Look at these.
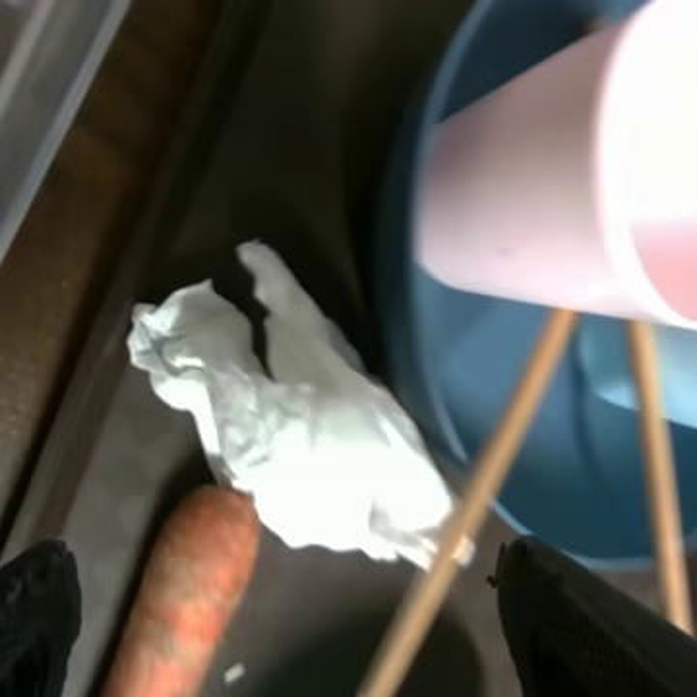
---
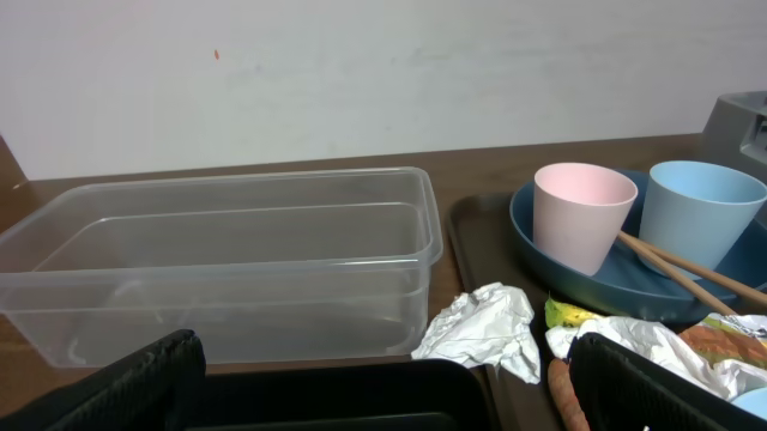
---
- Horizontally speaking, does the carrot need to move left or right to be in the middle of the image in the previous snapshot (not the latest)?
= right
